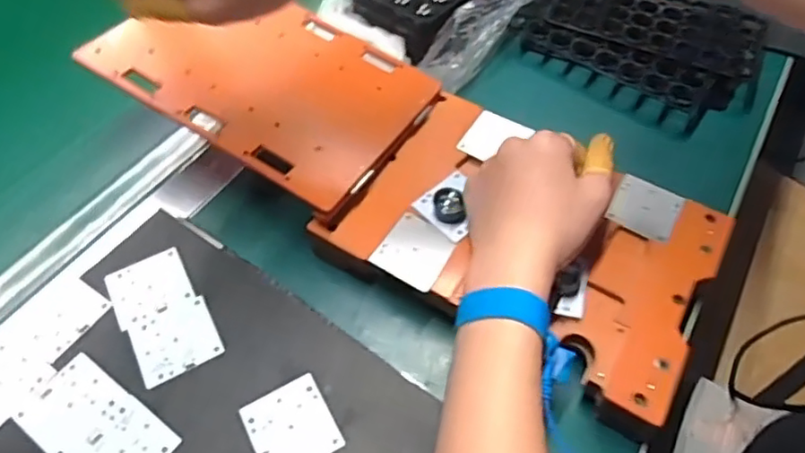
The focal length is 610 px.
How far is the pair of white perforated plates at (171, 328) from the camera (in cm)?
38.8
